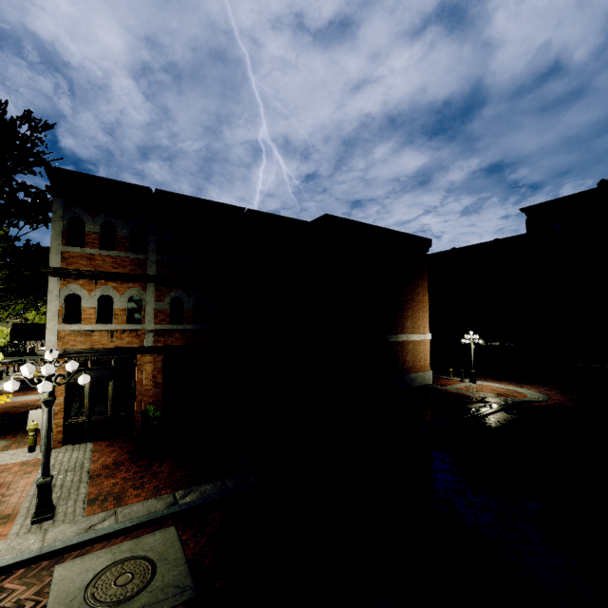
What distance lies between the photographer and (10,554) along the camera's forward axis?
5.69m

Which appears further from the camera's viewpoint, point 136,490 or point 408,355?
point 408,355

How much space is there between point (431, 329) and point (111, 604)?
41475mm

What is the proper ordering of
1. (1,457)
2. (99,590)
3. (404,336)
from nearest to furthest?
(99,590), (1,457), (404,336)

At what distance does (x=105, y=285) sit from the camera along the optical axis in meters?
11.5

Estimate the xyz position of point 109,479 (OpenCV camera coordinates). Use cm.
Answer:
(-541, 488, 846)

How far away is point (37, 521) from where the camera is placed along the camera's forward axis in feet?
21.5

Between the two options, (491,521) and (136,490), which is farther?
(136,490)

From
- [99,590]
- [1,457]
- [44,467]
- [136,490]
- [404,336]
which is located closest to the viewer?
[99,590]

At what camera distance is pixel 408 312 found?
20922 millimetres

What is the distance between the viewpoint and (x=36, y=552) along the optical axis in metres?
5.72

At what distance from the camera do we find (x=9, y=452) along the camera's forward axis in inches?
399

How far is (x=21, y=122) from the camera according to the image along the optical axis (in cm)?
1736

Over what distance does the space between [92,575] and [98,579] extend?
193 millimetres

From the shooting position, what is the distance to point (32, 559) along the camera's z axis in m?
5.62

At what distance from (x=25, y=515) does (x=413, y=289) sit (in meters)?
20.9

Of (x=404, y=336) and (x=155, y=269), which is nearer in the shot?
(x=155, y=269)

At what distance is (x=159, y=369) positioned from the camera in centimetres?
1229

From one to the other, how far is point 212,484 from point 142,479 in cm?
209

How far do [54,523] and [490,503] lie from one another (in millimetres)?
10045

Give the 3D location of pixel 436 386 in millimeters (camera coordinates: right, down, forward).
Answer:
(8991, 5575, 20625)

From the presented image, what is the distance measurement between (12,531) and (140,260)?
342 inches

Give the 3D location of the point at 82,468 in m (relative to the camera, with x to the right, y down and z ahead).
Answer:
(-6.57, 4.88, 9.01)
